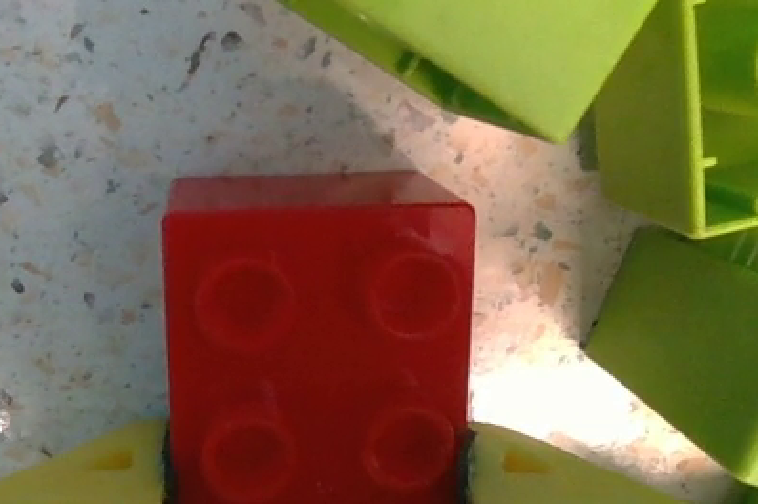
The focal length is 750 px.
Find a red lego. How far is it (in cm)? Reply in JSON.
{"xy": [317, 289], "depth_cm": 7.5}
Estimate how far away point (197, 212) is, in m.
0.073
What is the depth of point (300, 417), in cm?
7.8
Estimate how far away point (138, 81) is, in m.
0.087
